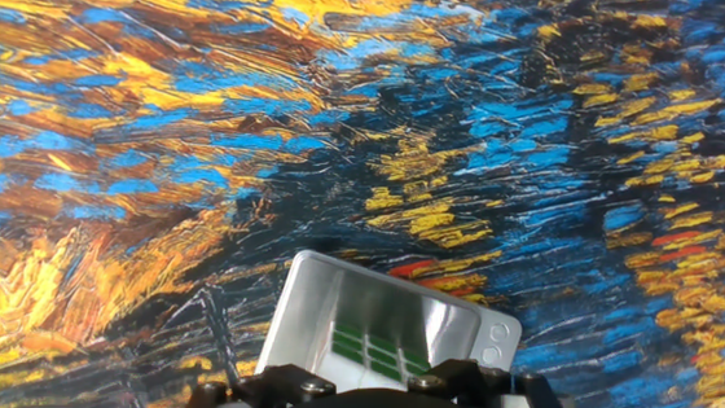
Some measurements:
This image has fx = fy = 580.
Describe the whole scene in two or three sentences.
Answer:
A silver, toy-like appliance with a shiny dark front panel and round knobs on one side lies on a surface covered in a thick-brushstroke painting pattern. The pattern mixes blue, yellow, orange and black strokes. Dark gripper parts show along the bottom edge, and a patch of green blocks shows on the appliance's shiny front.
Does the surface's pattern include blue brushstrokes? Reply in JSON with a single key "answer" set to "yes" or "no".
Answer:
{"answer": "yes"}
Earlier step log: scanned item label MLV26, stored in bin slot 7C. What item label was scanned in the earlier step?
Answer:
MLV26
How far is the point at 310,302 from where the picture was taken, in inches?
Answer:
~12.0 inches
